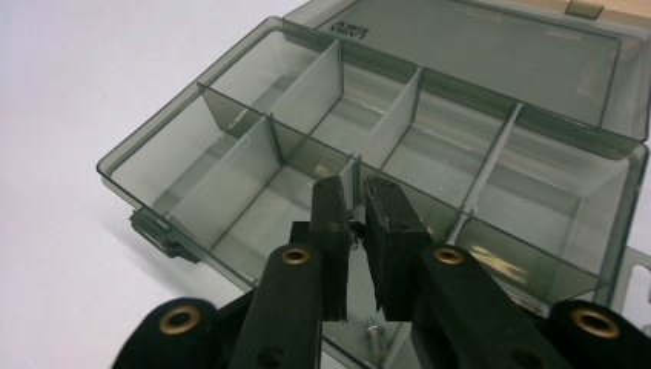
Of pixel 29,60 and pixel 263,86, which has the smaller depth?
pixel 263,86

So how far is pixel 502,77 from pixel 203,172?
19.1 cm

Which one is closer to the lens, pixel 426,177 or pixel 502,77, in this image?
pixel 426,177

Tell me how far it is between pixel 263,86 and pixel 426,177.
11.8 cm

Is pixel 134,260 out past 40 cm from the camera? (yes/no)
no

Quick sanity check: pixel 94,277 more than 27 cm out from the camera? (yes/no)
no

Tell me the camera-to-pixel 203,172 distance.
19.2 cm

